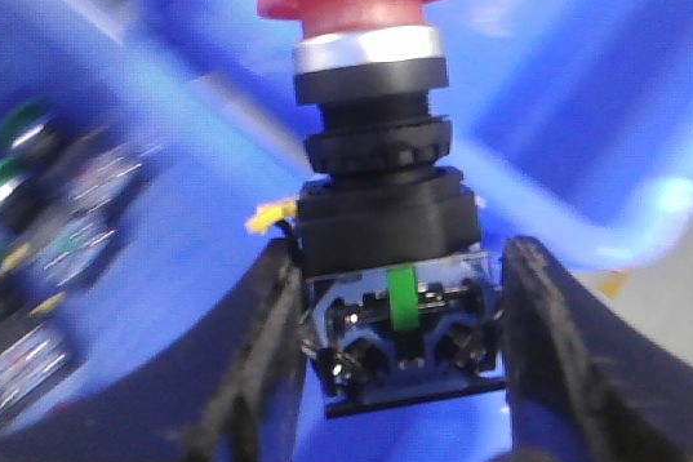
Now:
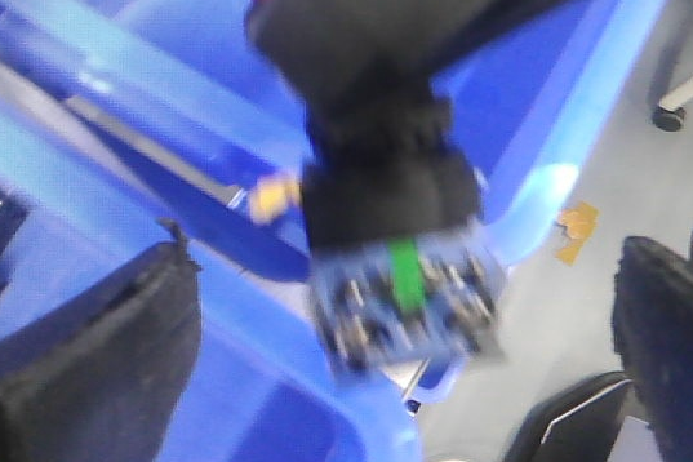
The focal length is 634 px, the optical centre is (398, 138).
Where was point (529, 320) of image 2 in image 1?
hidden
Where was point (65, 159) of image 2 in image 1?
[235, 130]
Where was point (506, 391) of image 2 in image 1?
hidden
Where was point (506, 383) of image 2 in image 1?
hidden
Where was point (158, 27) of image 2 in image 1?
hidden
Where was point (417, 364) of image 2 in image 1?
moved
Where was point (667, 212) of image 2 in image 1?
out of view
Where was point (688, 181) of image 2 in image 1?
out of view
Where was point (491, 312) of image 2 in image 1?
moved
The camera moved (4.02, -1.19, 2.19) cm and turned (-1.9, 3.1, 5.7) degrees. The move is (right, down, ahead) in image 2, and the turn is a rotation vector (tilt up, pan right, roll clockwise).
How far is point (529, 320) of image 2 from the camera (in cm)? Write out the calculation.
Same point in image 1: hidden, so can't triangulate
Estimated depth ≈ 119.4 cm
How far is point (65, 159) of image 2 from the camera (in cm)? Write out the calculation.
Same point in image 1: (235, 130)
Lens distortion: small
Without the rotation = (235, 130) rotated by (1.9, -3.1, -5.7) degrees = (197, 127)
Disparity in x = 197 - 65 = 132 px
Pixels from centre = 197 - 398 = -201 px
Depth = (focal length × move right - pixels from centre × move ahead) / disparity = (634 × 4.02 - (-201) × 2.19) / 132 = (2548.68 - (-440.19)) / 132 = 2988.87 / 132 = 22.6 cm
